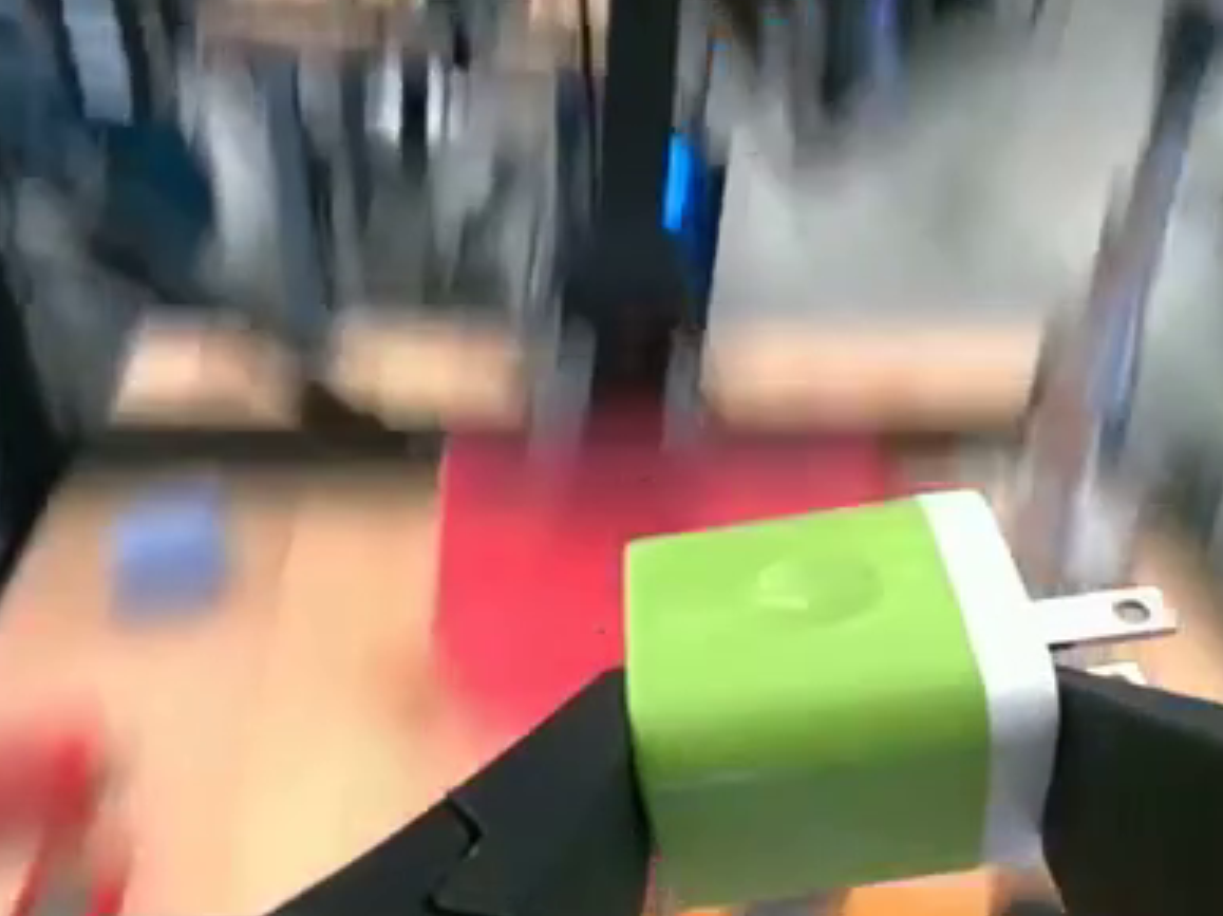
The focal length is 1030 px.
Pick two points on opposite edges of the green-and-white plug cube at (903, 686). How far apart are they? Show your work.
True span: about 3.7 cm
Edges: (878, 506), (929, 874)
Span in the image = sqrt((929 - 878)^2 + (874 - 506)^2) = 372 px
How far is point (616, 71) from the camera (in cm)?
56.7
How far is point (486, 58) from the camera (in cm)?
182.5
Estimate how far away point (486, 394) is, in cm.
77.1
